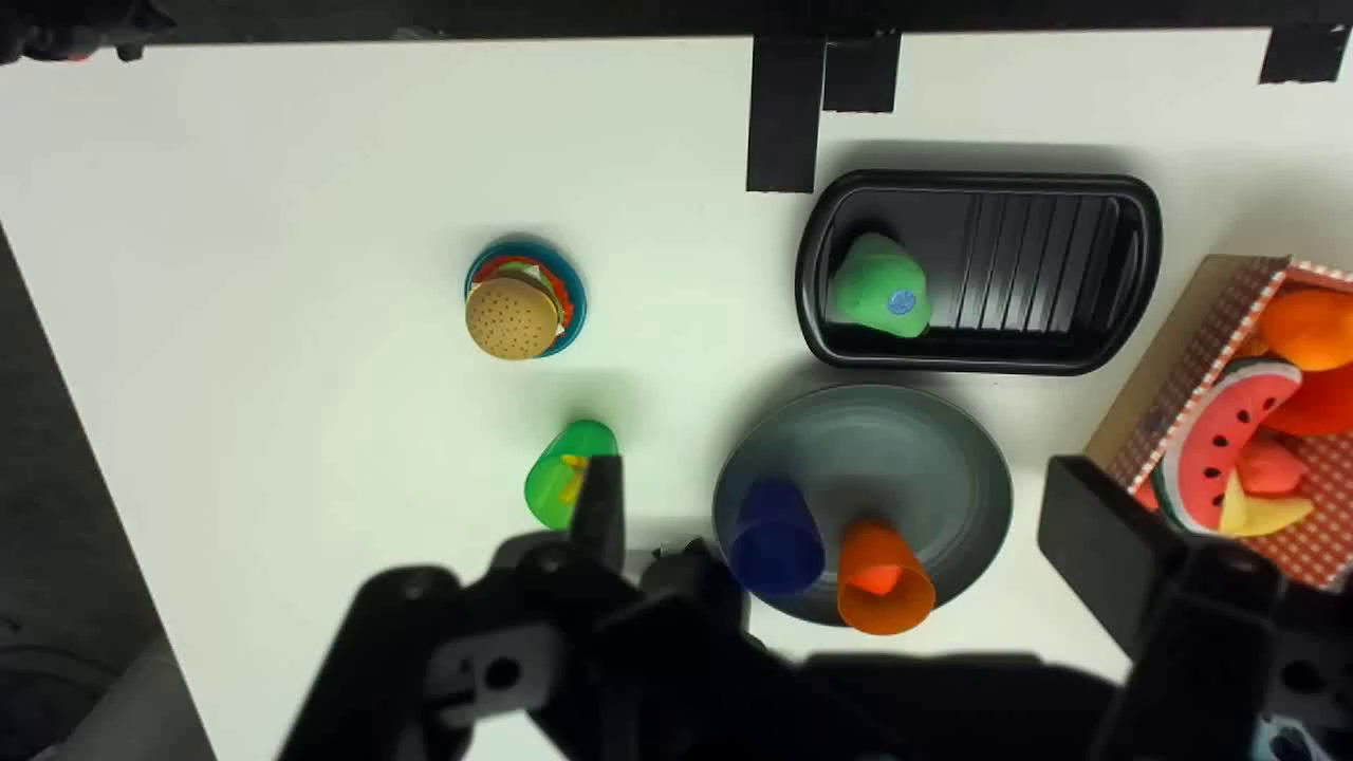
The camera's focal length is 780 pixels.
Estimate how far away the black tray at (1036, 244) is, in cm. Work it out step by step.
Physical span ≈ 25.5 cm
Edges: (798, 268), (1155, 276)
Apparent span = √((1155 - 798)² + (276 - 268)²) = 357 px
Depth = focal length × physical span / apparent span = 780 × 25.5 / 357 = 55.7 cm
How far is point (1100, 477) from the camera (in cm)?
14.2
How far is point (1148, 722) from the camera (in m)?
0.076
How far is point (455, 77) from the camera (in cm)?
56.1
